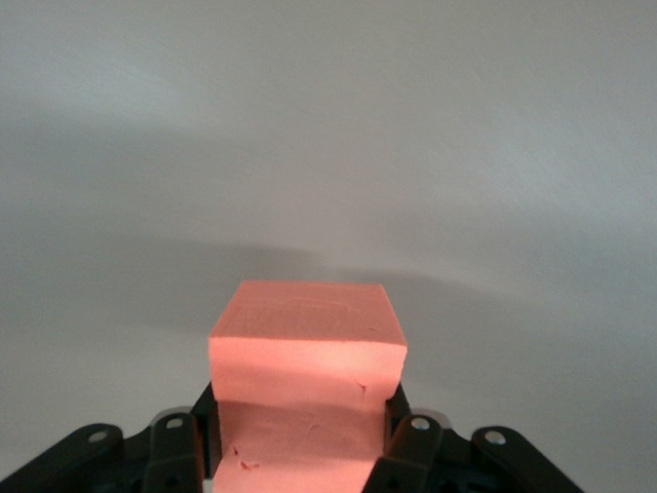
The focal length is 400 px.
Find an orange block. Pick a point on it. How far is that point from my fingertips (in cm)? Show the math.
Where the fingertips would meet: pixel (306, 401), depth ≈ 16.4 cm
Orange block: pixel (306, 354), depth ≈ 12.5 cm
Forward = object depth − fingertip depth = 12.5 − 16.4 = -3.9 cm
Right of the fingertips ≈ 0.2 cm
Down from the fingertips ≈ -3.0 cm
Total distance = √(forward² + right² + down²) = √((-3.9)² + 0.2² + (-3.0)²) = 4.9 cm
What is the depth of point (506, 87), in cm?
22.4
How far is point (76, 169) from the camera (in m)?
0.240
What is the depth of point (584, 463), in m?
0.275
